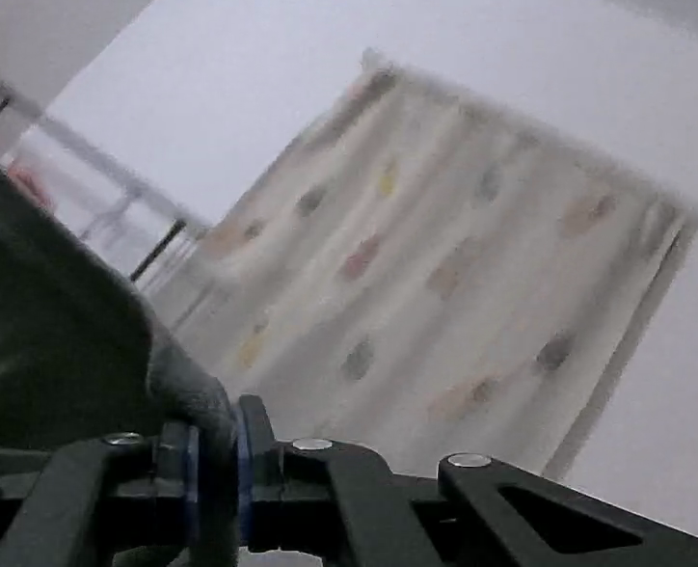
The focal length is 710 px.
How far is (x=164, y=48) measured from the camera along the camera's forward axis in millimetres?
2261

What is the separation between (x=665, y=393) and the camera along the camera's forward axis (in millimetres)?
1485

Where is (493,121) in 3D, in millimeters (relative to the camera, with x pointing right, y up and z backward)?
(394, 422, -1887)

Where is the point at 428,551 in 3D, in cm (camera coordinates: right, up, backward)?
(0.9, -2.8, -7.2)

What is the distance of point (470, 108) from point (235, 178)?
2.217 feet

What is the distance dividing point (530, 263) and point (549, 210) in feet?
0.501

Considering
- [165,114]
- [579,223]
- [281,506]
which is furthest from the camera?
[165,114]

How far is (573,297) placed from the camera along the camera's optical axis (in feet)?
5.371

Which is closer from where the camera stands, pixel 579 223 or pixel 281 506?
pixel 281 506

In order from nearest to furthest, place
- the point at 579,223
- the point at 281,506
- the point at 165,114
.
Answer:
the point at 281,506 → the point at 579,223 → the point at 165,114

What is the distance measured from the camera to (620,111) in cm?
180.1

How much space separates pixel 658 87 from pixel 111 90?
1.690 metres

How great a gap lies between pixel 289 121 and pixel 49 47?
0.894m

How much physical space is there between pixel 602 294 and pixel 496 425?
0.391 meters

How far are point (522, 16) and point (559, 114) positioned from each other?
1.212ft

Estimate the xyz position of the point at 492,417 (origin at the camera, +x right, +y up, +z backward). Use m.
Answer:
(0.320, -0.292, -1.563)

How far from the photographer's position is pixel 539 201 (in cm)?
176.3

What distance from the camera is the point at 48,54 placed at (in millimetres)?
2188

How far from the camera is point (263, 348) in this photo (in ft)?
5.729

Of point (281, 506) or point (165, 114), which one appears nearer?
point (281, 506)

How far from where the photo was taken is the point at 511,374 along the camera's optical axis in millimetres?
1595

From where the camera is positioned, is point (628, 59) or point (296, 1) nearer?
point (628, 59)

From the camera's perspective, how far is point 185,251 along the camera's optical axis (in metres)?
1.902
